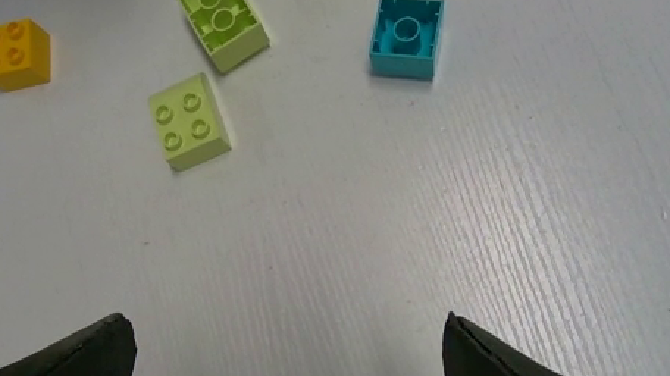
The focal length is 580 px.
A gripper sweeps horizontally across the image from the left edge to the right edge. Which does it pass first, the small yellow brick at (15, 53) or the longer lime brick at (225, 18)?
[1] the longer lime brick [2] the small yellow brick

[2]

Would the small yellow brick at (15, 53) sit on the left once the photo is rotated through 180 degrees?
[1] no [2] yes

[1]

